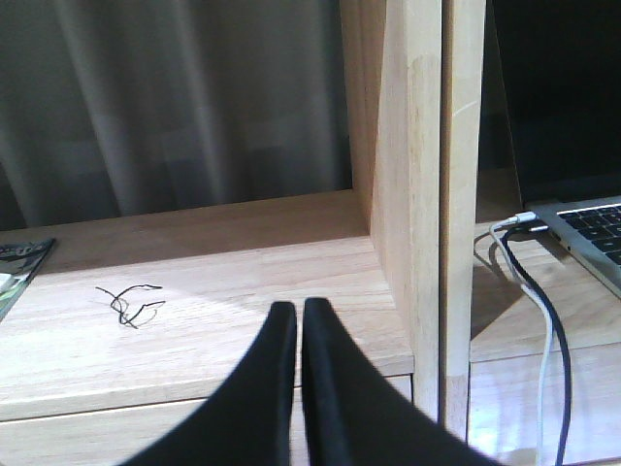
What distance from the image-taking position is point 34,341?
15.71 inches

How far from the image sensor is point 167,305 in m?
0.423

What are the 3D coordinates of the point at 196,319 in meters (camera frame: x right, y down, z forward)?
(-0.085, 0.089, 0.400)

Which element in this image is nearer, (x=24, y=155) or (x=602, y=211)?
(x=602, y=211)

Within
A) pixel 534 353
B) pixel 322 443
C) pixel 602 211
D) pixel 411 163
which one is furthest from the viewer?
pixel 602 211

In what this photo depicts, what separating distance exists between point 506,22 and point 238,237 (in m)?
0.355

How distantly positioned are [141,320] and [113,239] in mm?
182

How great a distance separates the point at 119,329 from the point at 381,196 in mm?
243

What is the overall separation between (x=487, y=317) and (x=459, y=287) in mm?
65

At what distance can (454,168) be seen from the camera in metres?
0.282

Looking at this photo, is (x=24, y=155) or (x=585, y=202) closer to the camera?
(x=585, y=202)

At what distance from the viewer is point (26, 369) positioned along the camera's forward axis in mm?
369

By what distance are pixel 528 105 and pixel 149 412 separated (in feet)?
1.474

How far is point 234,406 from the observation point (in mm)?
73

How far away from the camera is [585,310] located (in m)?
0.363

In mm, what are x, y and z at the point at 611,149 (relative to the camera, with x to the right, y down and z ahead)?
(320, -65, 494)

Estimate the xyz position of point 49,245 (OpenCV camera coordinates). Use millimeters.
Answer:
(-286, 37, 556)

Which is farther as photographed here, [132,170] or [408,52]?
[132,170]

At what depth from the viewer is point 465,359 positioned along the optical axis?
34.7 cm

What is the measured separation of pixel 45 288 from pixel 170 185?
0.790ft

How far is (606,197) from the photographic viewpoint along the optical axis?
491mm

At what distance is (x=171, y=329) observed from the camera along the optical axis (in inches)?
15.41

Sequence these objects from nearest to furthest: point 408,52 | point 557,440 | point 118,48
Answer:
1. point 408,52
2. point 557,440
3. point 118,48
